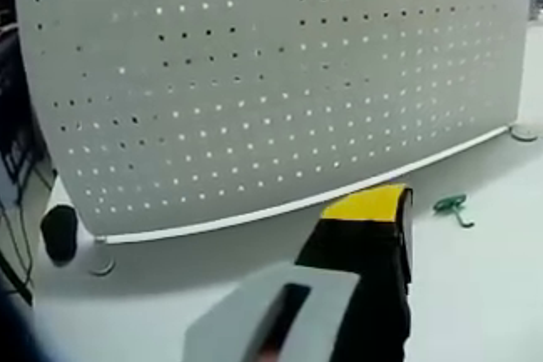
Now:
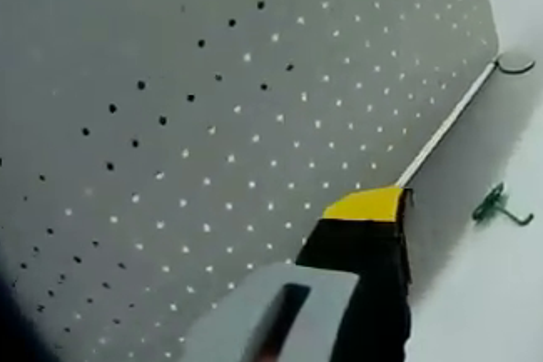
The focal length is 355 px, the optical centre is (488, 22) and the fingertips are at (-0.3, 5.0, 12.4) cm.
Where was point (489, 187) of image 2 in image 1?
[457, 198]
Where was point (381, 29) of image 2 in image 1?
[432, 65]
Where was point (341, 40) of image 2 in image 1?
[403, 60]
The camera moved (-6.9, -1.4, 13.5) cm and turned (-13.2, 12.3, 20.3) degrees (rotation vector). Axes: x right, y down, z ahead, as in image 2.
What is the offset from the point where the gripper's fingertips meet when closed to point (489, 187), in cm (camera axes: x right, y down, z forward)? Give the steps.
Same point in image 1: (457, 198)
Lens distortion: too large to triangulate
Depth ≈ 31.4 cm
Right of the camera ≈ 0.1 cm
Down from the camera ≈ 15.8 cm
From the fingertips = (right, down, depth) - fingertips = (0.1, 15.8, 31.4) - (-0.3, 5.0, 12.4) = (0.4, 10.8, 19.0) cm
Between the fingers? no
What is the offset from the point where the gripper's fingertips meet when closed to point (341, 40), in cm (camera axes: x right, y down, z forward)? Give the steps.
Same point in image 1: (403, 60)
Lens distortion: small
Without the rotation = (403, 60) rotated by (13.2, -12.3, -20.3) degrees = (325, 22)
Shift in y = 22 - 40 = -18 px
Pixels from centre = 22 - 22 = 0 px
Depth = (focal length · move down - pixels from centre · move ahead) / shift = (355 · (-1.4) - 0 · 13.5) / (-18) = (-497 - 0) / (-18) = -497 / (-18) = 27.6 cm
Right of the camera ≈ -12.2 cm
Down from the camera ≈ 1.5 cm
From the fingertips = (right, down, depth) - fingertips = (-12.2, 1.5, 27.6) - (-0.3, 5.0, 12.4) = (-11.9, -3.5, 15.2) cm
Between the fingers? no
